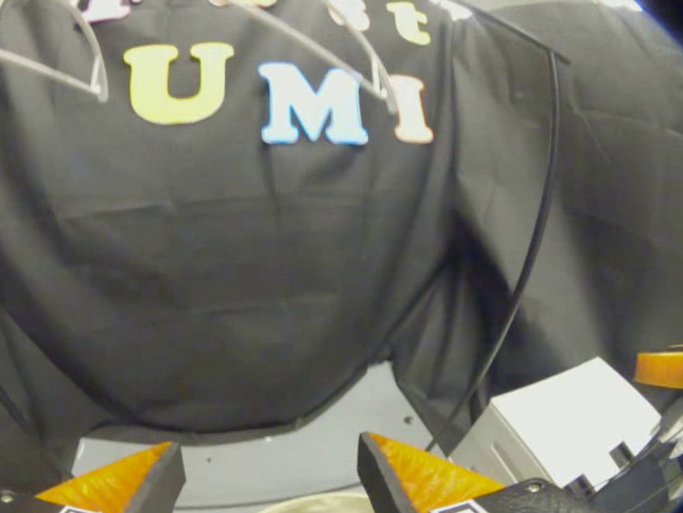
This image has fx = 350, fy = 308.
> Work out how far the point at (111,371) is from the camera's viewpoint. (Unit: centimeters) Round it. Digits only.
84
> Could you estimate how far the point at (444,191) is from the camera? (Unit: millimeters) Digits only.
1304
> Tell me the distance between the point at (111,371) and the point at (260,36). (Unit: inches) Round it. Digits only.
54
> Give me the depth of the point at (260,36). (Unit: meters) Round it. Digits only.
0.90
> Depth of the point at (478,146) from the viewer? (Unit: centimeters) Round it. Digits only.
126
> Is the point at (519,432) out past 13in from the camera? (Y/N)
Y
